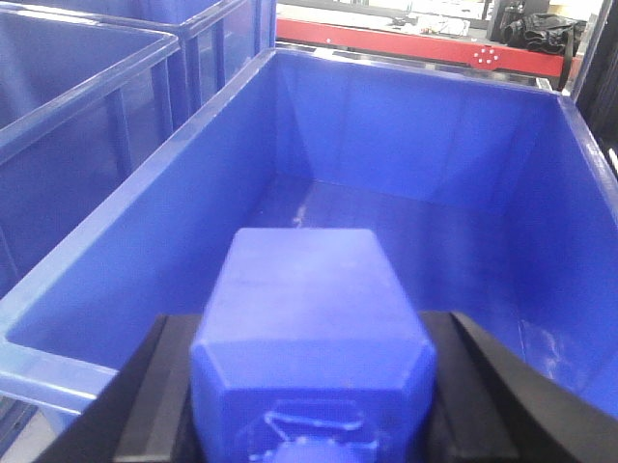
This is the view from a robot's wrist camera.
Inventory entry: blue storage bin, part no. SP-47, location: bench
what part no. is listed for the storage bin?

The listed part no. is SP-47.

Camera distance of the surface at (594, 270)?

356 mm.

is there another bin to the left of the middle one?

yes, there is

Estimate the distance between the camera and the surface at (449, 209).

605 mm.

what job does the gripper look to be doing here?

moving a blue object at a bin

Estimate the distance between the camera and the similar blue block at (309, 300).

88 mm.

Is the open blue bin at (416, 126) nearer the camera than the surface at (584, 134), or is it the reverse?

The surface at (584, 134).

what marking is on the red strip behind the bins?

It has a pale, roughly flower-shaped mark on it.

